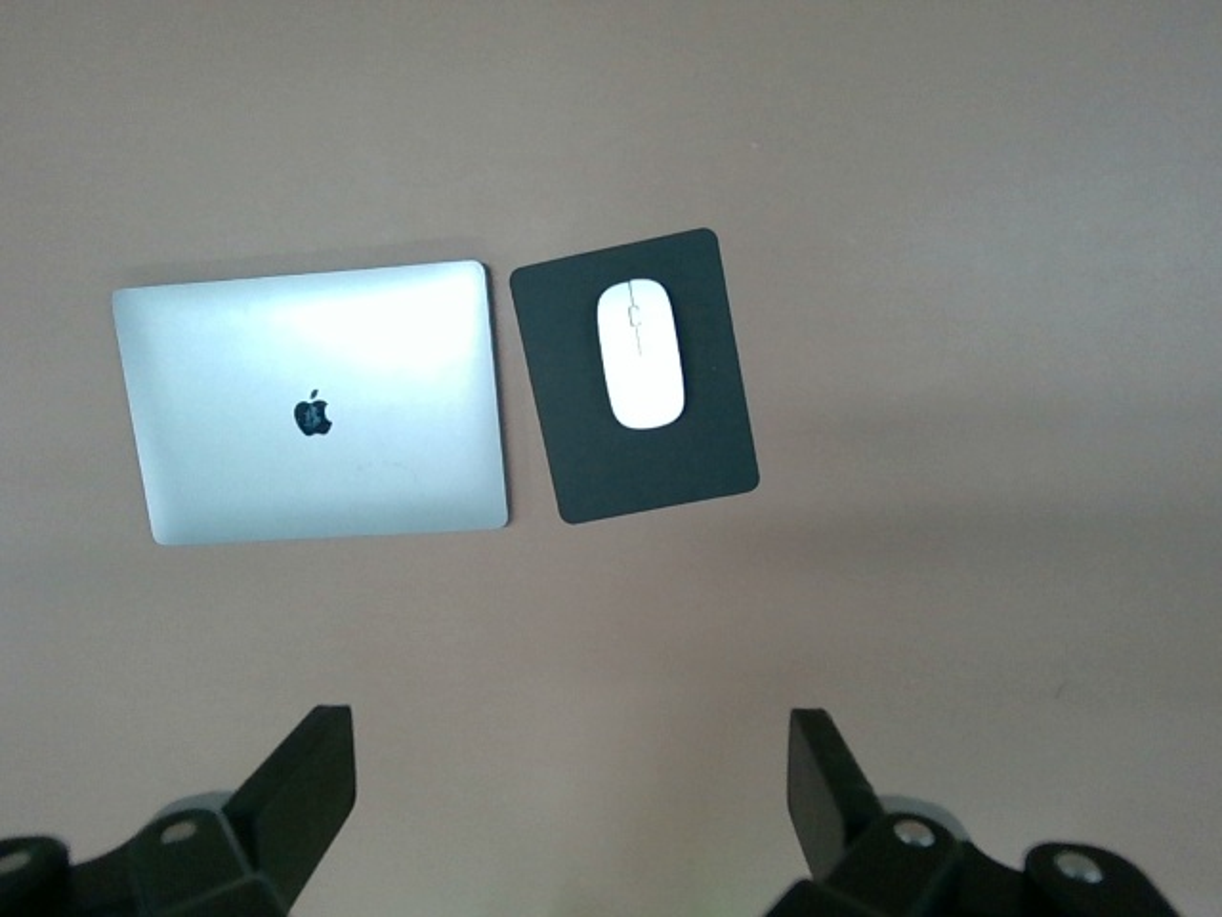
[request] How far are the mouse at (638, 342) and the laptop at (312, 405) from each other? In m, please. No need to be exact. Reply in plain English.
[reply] The real-world distance between the mouse at (638, 342) and the laptop at (312, 405) is approximately 0.27 m.
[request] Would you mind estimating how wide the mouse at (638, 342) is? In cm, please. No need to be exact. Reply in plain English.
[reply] The mouse at (638, 342) is approximately 6 cm in width.
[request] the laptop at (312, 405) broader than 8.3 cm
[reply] Yes
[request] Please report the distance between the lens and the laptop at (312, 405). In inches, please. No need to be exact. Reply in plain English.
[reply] From the lens, the laptop at (312, 405) is about 23 in away.
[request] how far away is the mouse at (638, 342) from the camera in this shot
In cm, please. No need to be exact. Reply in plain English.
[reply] The z-distance from the camera to the mouse at (638, 342) is 56 cm.
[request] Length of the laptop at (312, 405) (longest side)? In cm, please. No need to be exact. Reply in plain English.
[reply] The estimate for the length of the laptop at (312, 405) is 30 cm.
